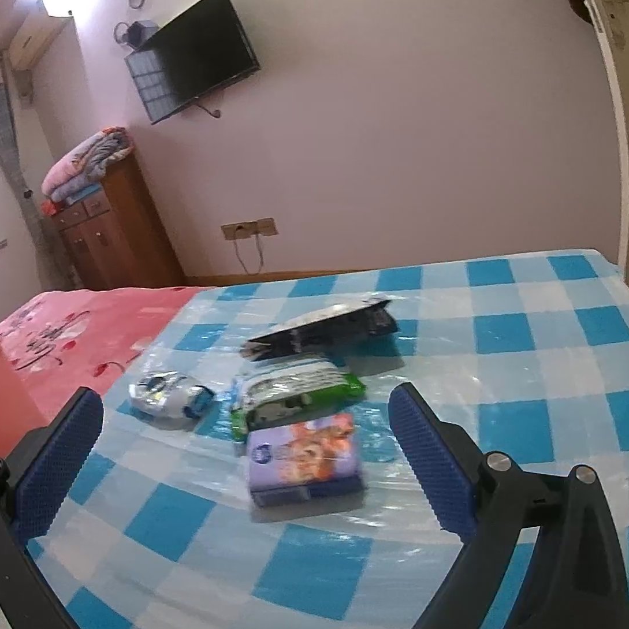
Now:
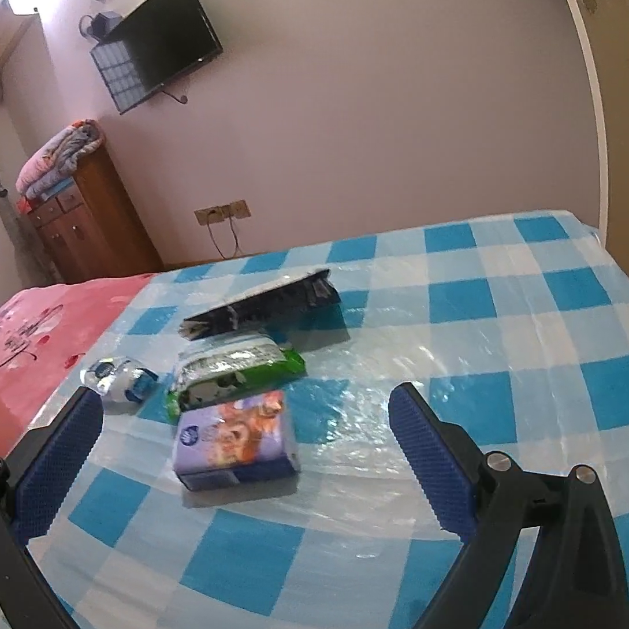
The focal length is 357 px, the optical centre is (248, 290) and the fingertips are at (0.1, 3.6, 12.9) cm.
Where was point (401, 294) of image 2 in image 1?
[449, 325]
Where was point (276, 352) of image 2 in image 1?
[338, 375]
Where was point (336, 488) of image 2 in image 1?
[401, 502]
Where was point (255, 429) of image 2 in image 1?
[329, 449]
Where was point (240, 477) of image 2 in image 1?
[312, 493]
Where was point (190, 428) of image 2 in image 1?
[262, 447]
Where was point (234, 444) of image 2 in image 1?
[309, 463]
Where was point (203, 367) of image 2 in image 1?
[269, 387]
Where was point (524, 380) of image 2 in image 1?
[560, 407]
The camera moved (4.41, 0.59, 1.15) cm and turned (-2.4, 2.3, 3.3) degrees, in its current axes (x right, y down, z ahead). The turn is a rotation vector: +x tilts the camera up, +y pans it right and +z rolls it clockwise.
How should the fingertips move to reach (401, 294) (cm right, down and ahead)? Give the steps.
Same point in image 1: (449, 325)
Lens distortion: too large to triangulate
Estimated depth ~ 29.7 cm
Right of the camera ~ 13.6 cm
Down from the camera ~ 0.4 cm
From the fingertips = (right, down, depth) - fingertips = (13.6, 0.4, 29.7) - (0.1, 3.6, 12.9) = (13.5, -3.2, 16.8) cm
Between the fingers? no
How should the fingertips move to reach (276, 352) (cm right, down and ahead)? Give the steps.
Same point in image 1: (338, 375)
Lens distortion: too large to triangulate
Estimated depth ~ 27.2 cm
Right of the camera = (x - centre x) * depth / focal length = (276 - 248) * 27.2 / 357 = 2.1 cm
Down from the camera = (y - centre y) * depth / focal length = (352 - 290) * 27.2 / 357 = 4.7 cm
From the fingertips = (right, down, depth) - fingertips = (2.1, 4.7, 27.2) - (0.1, 3.6, 12.9) = (2.0, 1.1, 14.3) cm
Between the fingers? no
